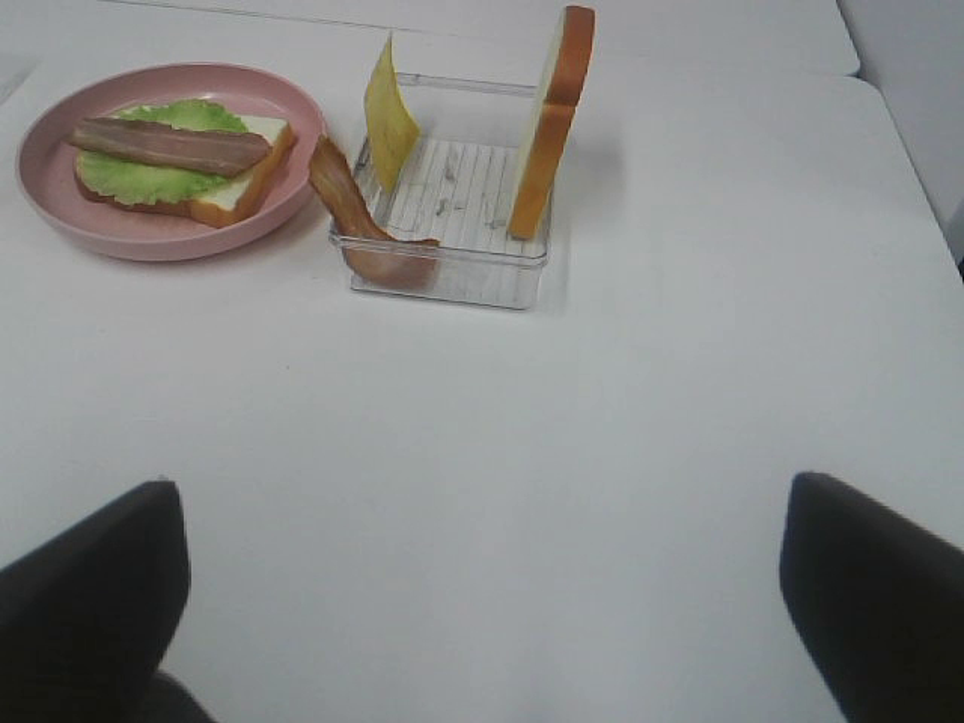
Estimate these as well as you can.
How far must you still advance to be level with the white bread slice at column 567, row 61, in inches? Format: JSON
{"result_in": 13.5}
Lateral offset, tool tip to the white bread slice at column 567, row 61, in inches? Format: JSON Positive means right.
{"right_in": 2.1}
